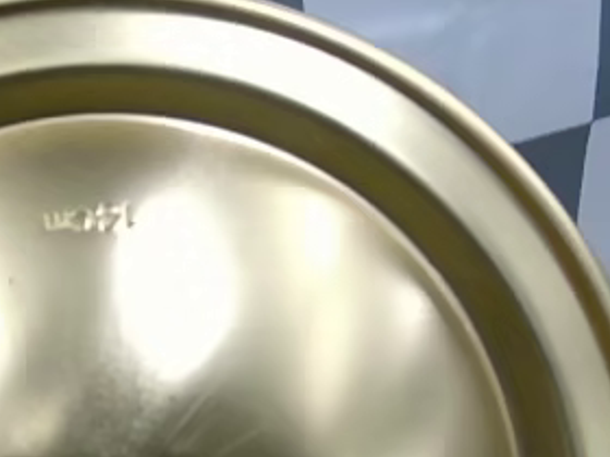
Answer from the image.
From the lens, the lid at (125, 270) is about 14.9 centimeters away.
The segment joining the surface at (25, 388) and the lid at (125, 270) has a length of 2.7 centimeters.
The camera's distance to the surface at (423, 447) comes out to 15.4 centimeters.
Measured from the camera, the surface at (382, 133) is 15.5 centimeters away.
Relative to the camera, the surface at (25, 388) sits at a depth of 14.2 centimeters.
The depth of the surface at (216, 279) is 15.2 centimeters.
From the lens, the surface at (44, 440) is about 14.0 centimeters away.
